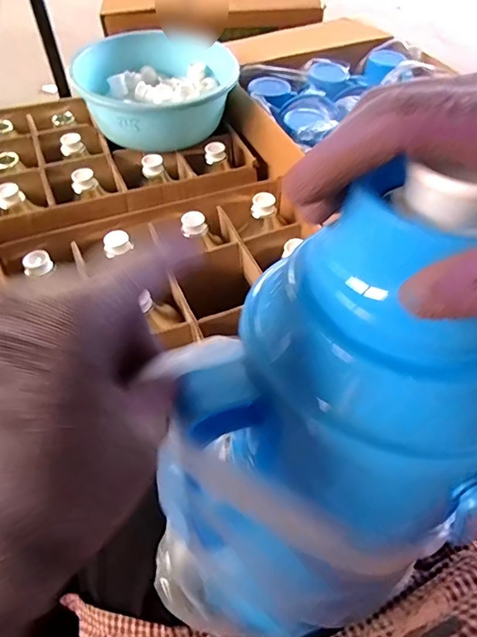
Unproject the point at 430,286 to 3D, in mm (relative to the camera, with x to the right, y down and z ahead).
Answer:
(63, -10, 151)

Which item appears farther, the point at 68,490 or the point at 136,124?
the point at 136,124

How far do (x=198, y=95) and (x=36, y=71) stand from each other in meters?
1.41

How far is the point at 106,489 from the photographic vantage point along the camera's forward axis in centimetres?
13.4

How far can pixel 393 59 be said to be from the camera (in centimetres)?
118.5

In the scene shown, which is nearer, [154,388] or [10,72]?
[154,388]

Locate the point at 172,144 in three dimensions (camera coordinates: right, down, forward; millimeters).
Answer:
(-150, -397, 1046)

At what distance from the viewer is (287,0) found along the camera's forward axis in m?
1.56

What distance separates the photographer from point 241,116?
3.646ft

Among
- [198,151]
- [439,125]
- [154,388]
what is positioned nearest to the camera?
[439,125]

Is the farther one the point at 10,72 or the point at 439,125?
the point at 10,72

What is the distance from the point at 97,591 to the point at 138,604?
46 millimetres

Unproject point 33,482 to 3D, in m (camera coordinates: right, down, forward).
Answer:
(-0.055, 0.044, 0.123)

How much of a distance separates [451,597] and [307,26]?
1.61 m

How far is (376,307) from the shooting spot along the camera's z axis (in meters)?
0.19

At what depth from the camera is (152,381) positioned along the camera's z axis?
208 millimetres

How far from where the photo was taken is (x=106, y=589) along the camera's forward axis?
409 mm

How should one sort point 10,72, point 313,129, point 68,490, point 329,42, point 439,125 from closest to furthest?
point 68,490 → point 439,125 → point 313,129 → point 329,42 → point 10,72

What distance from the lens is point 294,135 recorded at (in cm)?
98.0

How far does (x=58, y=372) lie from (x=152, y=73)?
1.21 meters

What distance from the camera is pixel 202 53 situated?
117.4cm

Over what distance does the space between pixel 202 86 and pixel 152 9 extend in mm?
575

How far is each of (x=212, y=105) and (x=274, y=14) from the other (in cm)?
62.3
